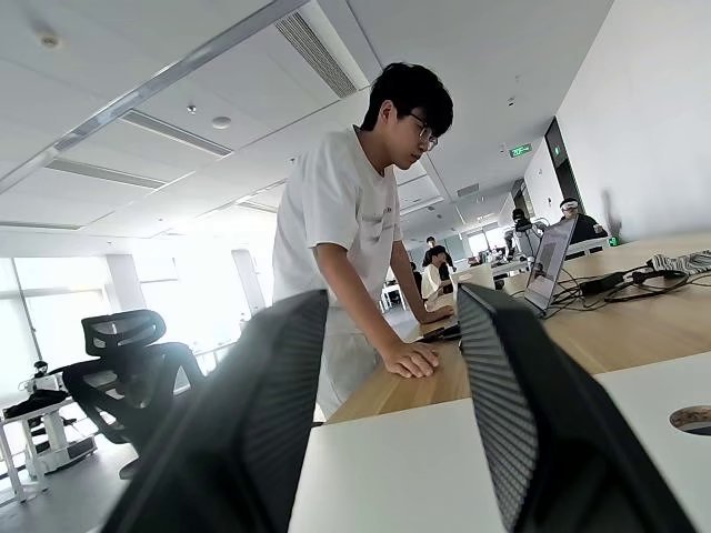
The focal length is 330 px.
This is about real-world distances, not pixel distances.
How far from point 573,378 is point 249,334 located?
0.207 ft

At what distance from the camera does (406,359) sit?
70.0cm

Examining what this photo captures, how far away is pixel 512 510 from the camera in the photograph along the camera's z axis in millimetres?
66

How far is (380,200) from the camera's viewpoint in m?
0.913

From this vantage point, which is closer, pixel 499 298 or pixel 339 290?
pixel 499 298

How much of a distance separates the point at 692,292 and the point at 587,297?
0.838ft

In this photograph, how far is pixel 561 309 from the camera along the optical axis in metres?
0.905

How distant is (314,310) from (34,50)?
2.439 m

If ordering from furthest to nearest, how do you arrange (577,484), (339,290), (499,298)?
(339,290), (499,298), (577,484)

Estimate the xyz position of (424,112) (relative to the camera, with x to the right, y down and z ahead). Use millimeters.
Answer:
(143, -434, 851)

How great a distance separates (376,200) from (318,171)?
0.168m

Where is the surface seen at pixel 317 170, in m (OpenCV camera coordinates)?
(-0.129, -0.288, 0.849)

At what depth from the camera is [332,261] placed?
77.8 centimetres

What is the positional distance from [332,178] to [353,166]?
69 millimetres

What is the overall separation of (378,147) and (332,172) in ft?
0.531

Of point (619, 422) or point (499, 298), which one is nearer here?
point (619, 422)

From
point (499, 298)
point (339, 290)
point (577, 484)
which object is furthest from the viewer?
point (339, 290)

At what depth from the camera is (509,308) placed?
7.2cm

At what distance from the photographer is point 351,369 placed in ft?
2.900

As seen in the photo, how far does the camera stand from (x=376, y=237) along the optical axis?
0.932 m

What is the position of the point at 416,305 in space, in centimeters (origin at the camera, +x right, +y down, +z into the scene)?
(16.3, 7.4, 113.8)

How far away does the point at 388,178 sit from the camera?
96.2 centimetres
